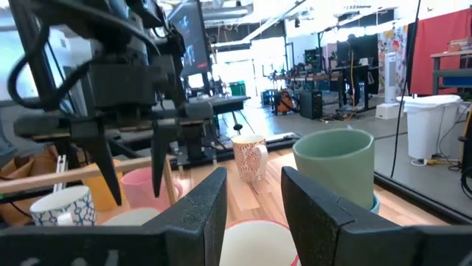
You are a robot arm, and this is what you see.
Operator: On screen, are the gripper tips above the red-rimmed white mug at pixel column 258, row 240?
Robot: Yes.
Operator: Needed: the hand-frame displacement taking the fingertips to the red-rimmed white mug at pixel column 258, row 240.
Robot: Right by 0.012 m, down by 0.120 m, forward by 0.084 m.
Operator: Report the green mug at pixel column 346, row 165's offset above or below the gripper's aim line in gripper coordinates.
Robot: Down by 0.061 m.
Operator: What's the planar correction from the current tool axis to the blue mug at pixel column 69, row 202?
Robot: Left by 0.269 m, down by 0.175 m.
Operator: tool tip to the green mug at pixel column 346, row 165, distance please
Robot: Approx. 0.172 m.
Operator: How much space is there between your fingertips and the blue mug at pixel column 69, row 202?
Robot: Approx. 0.386 m.
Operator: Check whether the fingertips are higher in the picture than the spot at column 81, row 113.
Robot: No.
